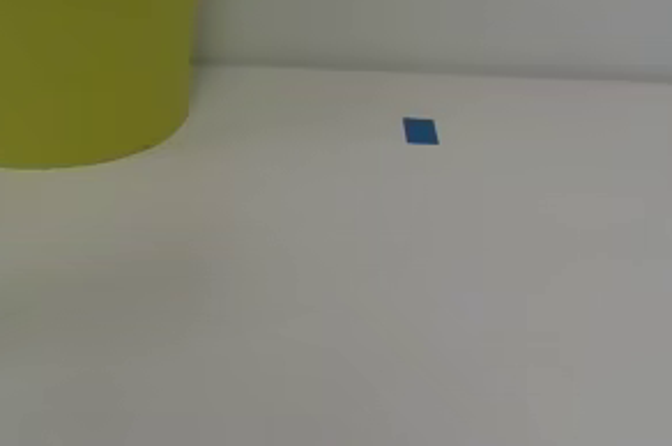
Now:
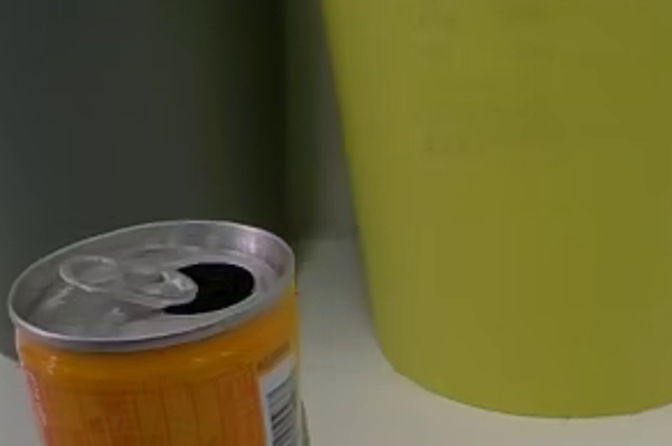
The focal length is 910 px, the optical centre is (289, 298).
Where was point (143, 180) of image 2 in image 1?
out of view
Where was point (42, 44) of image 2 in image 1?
out of view
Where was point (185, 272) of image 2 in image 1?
out of view
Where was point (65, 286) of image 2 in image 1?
out of view
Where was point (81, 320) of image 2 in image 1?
out of view
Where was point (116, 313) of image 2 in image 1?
out of view
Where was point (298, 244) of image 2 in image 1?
out of view
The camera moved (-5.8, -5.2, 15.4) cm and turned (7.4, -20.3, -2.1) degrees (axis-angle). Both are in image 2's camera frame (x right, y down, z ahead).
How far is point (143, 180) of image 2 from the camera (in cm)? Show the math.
Match in image 1: out of view, so can't triangulate
Estimated depth ~ 36.7 cm
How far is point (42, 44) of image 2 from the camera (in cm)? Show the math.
Match in image 1: out of view, so can't triangulate
Estimated depth ~ 33.4 cm
